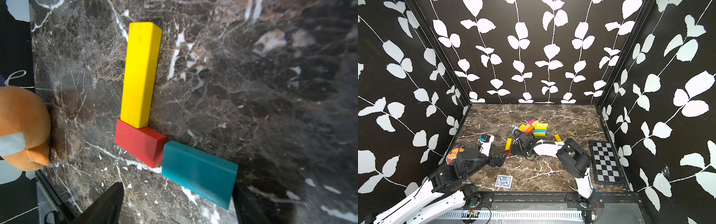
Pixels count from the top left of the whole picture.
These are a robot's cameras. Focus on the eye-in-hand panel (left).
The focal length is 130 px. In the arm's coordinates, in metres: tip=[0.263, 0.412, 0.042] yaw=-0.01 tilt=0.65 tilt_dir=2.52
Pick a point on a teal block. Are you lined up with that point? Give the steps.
Teal block: at (199, 173)
Spot straight below the gripper: (183, 180)
Gap right in the image ≈ 0.014 m
Gap up in the image ≈ 0.010 m
Image right, in the arm's axes = (cos(yaw), sin(yaw)) = (cos(-0.01), sin(-0.01)) = (1.000, -0.010)
Image up, in the arm's axes = (-sin(yaw), cos(yaw)) = (0.010, 1.000)
Move = gap right * image right + gap up * image up = 0.014 * (1.000, -0.010) + 0.010 * (0.010, 1.000) = (0.014, 0.010) m
New position = tip + move = (0.263, 0.412) + (0.014, 0.010) = (0.277, 0.422) m
Length of the move = sqrt(0.014^2 + 0.010^2) = 0.017 m
Lined up (within 0.02 m)? 0.017 < 0.02, so yes
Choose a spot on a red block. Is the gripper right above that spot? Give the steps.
Red block: at (139, 142)
Spot straight below the gripper: (183, 180)
Gap right in the image ≈ -0.050 m
Gap up in the image ≈ 0.021 m
Image right, in the arm's axes = (cos(yaw), sin(yaw)) = (cos(-0.01), sin(-0.01)) = (1.000, -0.010)
Image up, in the arm's axes = (-sin(yaw), cos(yaw)) = (0.010, 1.000)
Move = gap right * image right + gap up * image up = -0.050 * (1.000, -0.010) + 0.021 * (0.010, 1.000) = (-0.050, 0.022) m
New position = tip + move = (0.263, 0.412) + (-0.050, 0.022) = (0.213, 0.434) m
Length of the move = sqrt((-0.050)^2 + 0.022^2) = 0.055 m
Lined up (within 0.02 m)? 0.055 >= 0.02, so no
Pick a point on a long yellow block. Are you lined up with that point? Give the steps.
Long yellow block: at (140, 74)
Spot straight below the gripper: (183, 180)
Gap right in the image ≈ -0.047 m
Gap up in the image ≈ 0.084 m
Image right, in the arm's axes = (cos(yaw), sin(yaw)) = (cos(-0.01), sin(-0.01)) = (1.000, -0.010)
Image up, in the arm's axes = (-sin(yaw), cos(yaw)) = (0.010, 1.000)
Move = gap right * image right + gap up * image up = -0.047 * (1.000, -0.010) + 0.084 * (0.010, 1.000) = (-0.046, 0.084) m
New position = tip + move = (0.263, 0.412) + (-0.046, 0.084) = (0.217, 0.496) m
Length of the move = sqrt((-0.046)^2 + 0.084^2) = 0.096 m
Lined up (within 0.02 m)? 0.096 >= 0.02, so no
